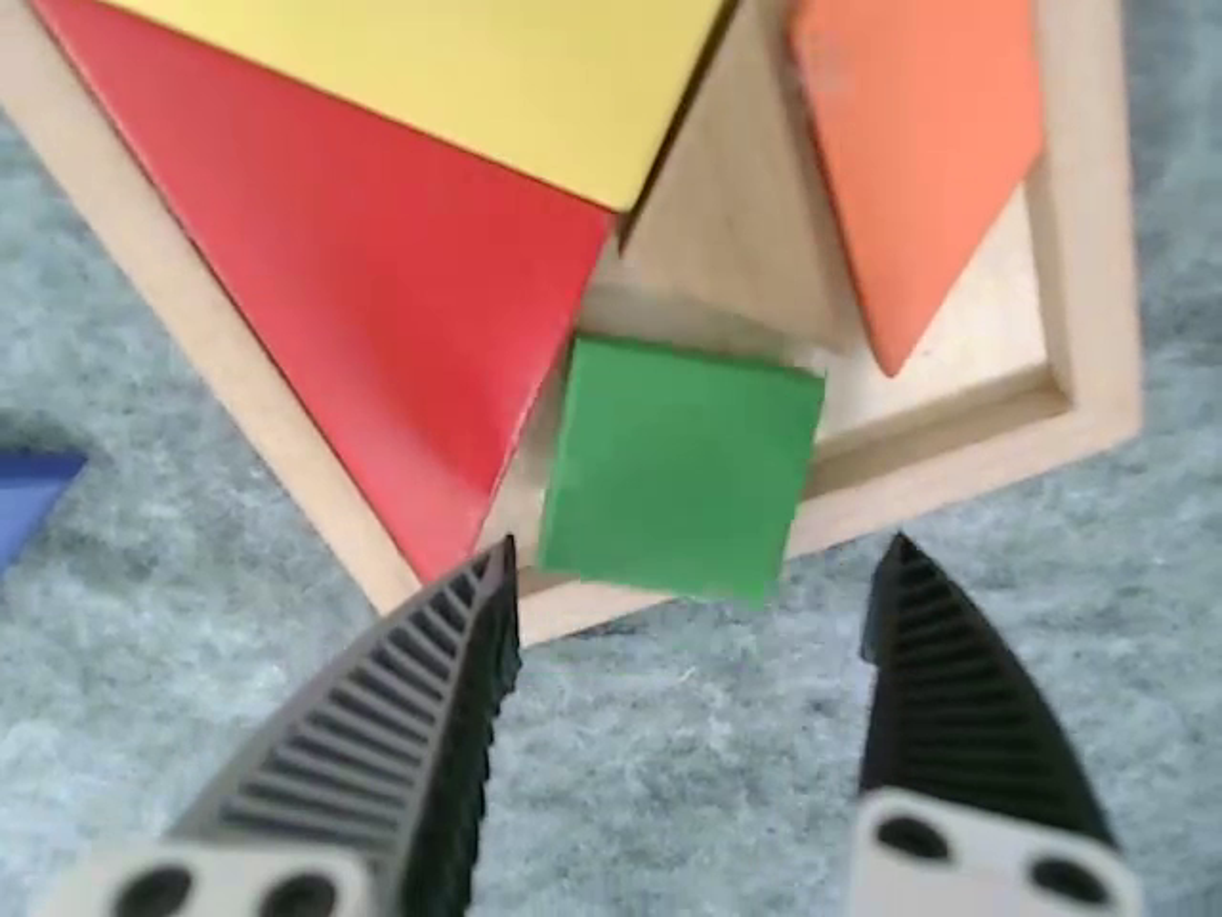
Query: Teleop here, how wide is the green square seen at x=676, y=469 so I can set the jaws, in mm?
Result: 34 mm.
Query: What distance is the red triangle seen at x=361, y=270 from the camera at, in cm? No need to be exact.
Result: 11 cm.
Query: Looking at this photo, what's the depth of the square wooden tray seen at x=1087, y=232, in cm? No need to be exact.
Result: 11 cm.
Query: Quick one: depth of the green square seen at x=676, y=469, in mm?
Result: 118 mm.
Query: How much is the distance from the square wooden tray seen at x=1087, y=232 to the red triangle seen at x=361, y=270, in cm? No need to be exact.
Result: 9 cm.
